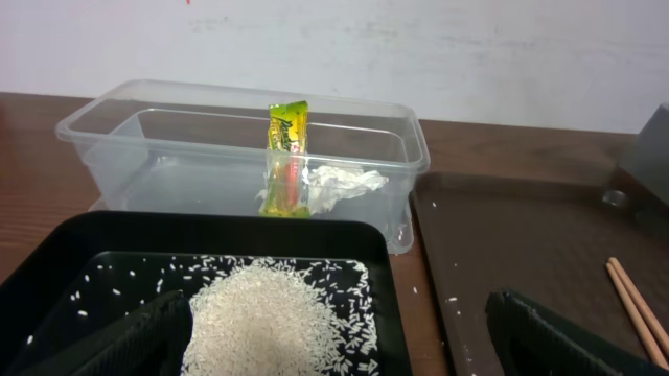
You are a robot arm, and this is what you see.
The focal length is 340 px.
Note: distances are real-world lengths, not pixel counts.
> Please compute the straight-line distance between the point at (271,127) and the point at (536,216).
Approx. 326 millimetres.
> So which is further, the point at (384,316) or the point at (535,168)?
The point at (535,168).
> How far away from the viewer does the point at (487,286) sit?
Approx. 309 millimetres.
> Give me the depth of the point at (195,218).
Approx. 295 millimetres.
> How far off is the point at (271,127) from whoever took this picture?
Approx. 363 millimetres.
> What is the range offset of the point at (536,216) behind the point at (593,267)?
Approx. 64 millimetres.
